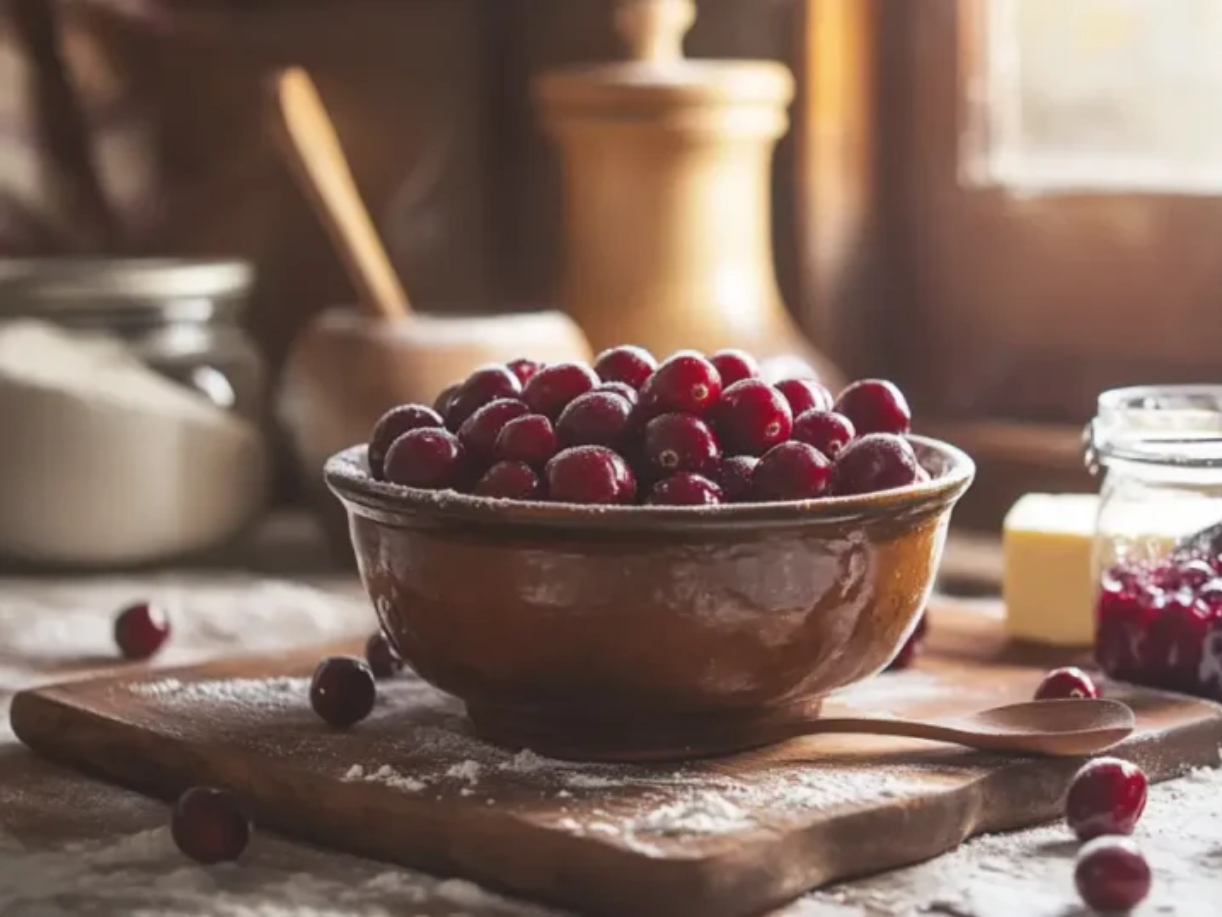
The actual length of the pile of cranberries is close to 14.0 cm.
